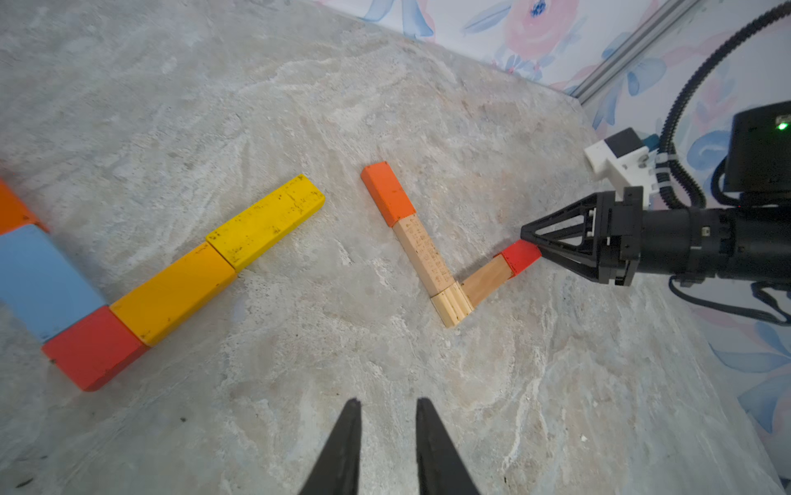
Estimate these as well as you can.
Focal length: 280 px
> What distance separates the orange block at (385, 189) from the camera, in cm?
27.2 cm
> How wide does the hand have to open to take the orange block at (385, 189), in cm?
3.1 cm
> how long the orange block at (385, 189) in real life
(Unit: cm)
5.9 cm
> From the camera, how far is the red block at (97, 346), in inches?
5.8 in
